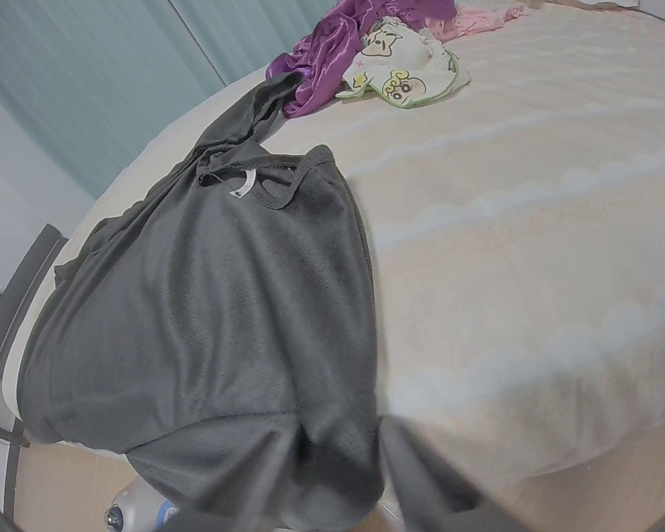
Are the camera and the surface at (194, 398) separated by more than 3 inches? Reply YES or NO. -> YES
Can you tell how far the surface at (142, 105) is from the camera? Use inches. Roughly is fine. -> 54 inches
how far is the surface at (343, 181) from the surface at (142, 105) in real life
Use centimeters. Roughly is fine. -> 203 centimeters
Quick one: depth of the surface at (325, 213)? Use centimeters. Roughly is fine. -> 15 centimeters
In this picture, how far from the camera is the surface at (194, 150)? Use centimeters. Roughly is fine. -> 31 centimeters
